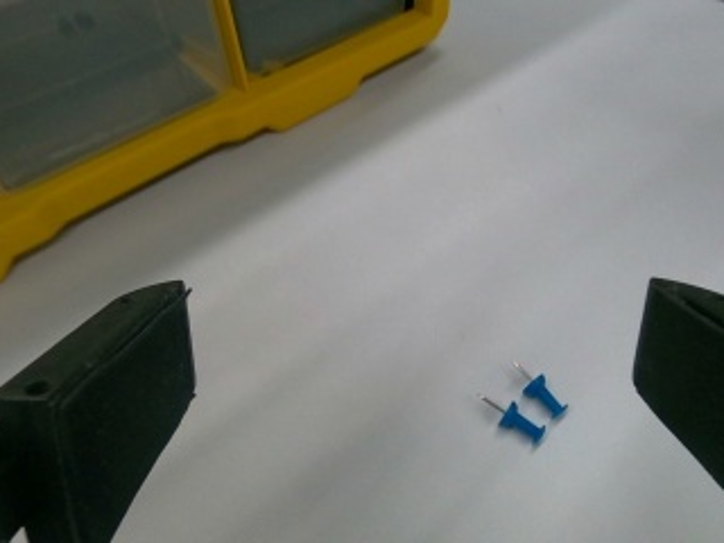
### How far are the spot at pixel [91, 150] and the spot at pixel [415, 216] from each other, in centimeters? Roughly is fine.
14cm

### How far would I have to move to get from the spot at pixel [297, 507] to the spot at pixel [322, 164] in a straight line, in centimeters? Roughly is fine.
15cm

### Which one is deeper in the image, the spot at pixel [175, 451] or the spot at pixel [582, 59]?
the spot at pixel [582, 59]

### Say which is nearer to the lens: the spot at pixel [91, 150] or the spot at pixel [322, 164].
the spot at pixel [91, 150]

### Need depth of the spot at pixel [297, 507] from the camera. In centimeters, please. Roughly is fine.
14cm

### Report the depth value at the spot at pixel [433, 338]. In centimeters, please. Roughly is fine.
17cm

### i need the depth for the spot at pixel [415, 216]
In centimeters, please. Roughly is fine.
21cm

